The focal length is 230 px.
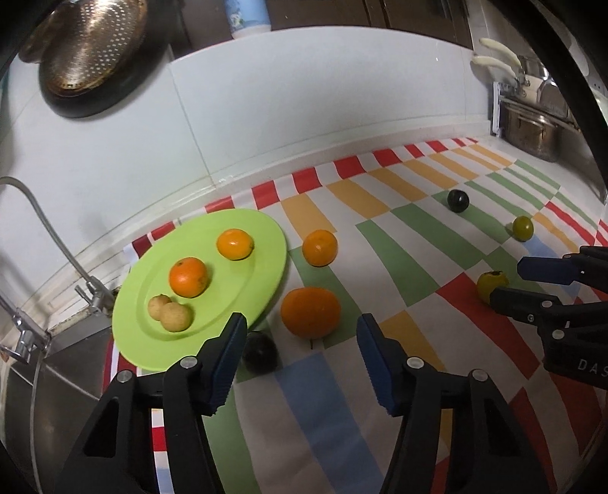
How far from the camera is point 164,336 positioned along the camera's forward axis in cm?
18.0

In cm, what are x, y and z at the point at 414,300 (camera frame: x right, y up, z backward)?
(8.7, -3.3, -16.4)

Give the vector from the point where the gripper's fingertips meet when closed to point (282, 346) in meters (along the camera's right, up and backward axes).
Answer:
(-0.014, -0.030, -0.031)

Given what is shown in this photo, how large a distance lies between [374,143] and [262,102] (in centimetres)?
19.5

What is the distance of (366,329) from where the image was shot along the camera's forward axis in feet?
0.33

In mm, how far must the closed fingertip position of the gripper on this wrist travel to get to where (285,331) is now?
47

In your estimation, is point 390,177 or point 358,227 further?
point 390,177

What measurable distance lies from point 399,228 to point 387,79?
28.6 centimetres

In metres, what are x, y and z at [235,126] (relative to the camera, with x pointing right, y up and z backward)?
(-0.092, 0.182, -0.276)

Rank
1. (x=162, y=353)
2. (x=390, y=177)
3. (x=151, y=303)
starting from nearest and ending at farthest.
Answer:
(x=162, y=353) → (x=151, y=303) → (x=390, y=177)

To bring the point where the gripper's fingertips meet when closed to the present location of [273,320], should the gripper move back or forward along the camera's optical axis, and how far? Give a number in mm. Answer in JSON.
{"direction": "forward", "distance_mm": 50}

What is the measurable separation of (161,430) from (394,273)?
0.23 metres

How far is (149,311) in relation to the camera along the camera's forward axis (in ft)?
0.59

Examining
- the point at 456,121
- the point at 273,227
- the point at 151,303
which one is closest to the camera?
the point at 151,303

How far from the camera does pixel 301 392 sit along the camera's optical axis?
0.13 m

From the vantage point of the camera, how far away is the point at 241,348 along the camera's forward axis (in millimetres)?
102

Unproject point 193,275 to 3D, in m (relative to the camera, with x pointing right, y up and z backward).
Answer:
(-0.099, -0.016, -0.198)

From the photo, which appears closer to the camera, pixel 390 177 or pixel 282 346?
pixel 282 346

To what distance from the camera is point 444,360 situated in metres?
0.12

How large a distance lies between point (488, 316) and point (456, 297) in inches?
1.27

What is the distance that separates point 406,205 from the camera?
0.25 meters

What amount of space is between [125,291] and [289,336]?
0.706 feet

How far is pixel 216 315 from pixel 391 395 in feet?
0.53

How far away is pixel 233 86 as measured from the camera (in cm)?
23.9

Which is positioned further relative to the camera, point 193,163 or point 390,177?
point 390,177

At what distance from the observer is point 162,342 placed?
170mm

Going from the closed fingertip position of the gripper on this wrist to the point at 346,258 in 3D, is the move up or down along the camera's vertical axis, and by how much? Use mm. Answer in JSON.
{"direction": "up", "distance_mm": 34}
